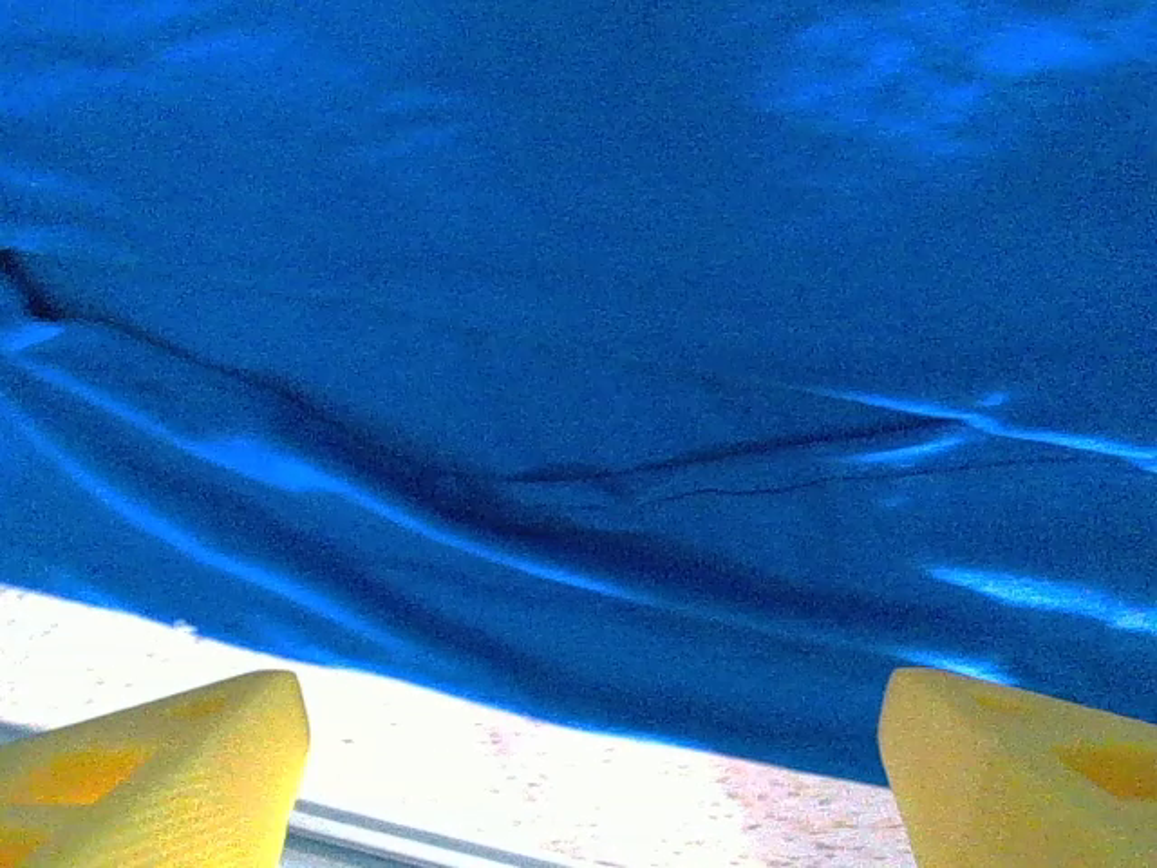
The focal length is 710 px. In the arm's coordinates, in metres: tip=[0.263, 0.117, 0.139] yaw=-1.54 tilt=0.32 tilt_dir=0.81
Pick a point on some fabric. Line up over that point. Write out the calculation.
Fabric: pixel (664, 371)
Spot straight below the gripper: (684, 458)
Error right in the picture ≈ -0.006 m
Error up in the picture ≈ 0.026 m
Picture right, in the arm's axes = (cos(yaw), sin(yaw)) = (cos(-1.54), sin(-1.54)) = (0.031, -1.000)
Picture up, in the arm's axes = (-sin(yaw), cos(yaw)) = (1.000, 0.031)
Move = error right × picture right + error up × picture up = -0.006 × (0.031, -1.000) + 0.026 × (1.000, 0.031) = (0.026, 0.007) m
Goal = tip + move = (0.263, 0.117) + (0.026, 0.007) = (0.289, 0.124) m
Distance to move = √(0.026² + 0.007²) = 0.027 m
Lined up before the move (within 0.02 m)? 0.027 ≥ 0.02, so no
